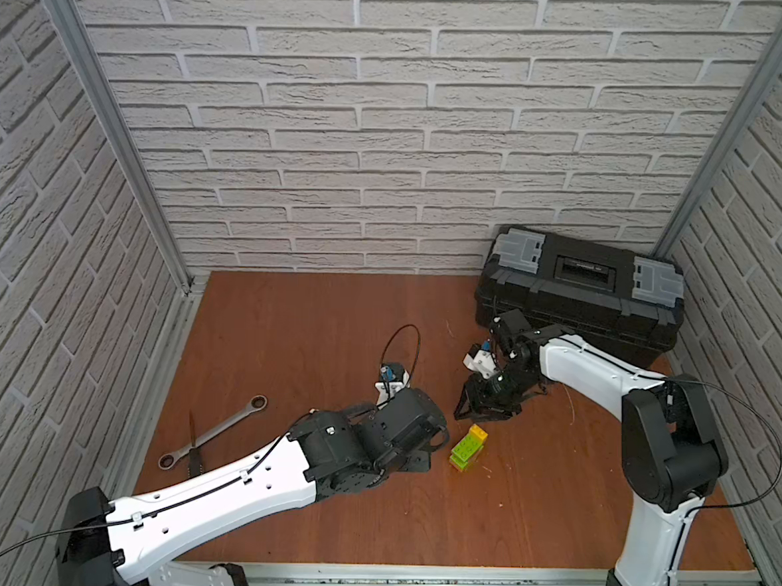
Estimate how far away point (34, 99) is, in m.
0.74
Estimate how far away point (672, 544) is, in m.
0.58
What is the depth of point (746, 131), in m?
0.92
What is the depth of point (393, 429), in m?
0.53
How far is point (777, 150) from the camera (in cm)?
84.0
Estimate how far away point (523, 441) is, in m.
0.96
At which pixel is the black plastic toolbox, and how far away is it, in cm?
(532, 282), 99.8 cm
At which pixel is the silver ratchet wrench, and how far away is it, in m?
(176, 454), 0.929 m
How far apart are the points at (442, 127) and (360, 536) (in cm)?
78.7
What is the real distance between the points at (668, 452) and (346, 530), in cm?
54.8
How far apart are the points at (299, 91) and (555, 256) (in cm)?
61.4
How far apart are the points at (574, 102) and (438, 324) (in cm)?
53.4
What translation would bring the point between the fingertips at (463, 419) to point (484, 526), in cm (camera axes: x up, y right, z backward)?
-17.9, 2.9, 6.7
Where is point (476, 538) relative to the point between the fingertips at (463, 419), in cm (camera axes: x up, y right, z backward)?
-19.5, 1.1, 8.0
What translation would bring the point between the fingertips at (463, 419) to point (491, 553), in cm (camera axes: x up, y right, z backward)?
-21.3, 3.4, 9.7
